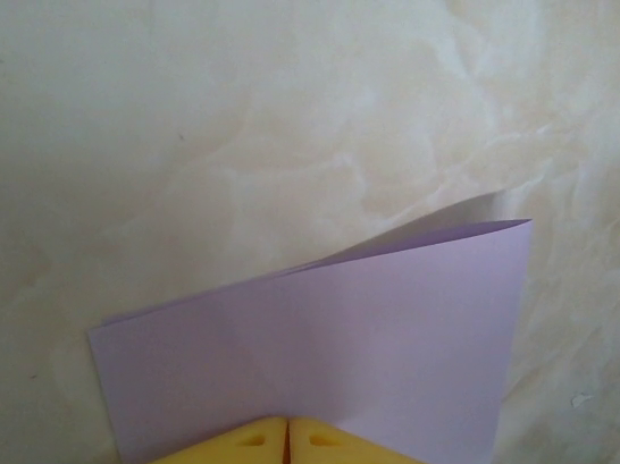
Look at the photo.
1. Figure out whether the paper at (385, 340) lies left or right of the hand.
right
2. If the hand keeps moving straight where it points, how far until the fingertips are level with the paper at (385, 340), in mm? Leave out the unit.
14
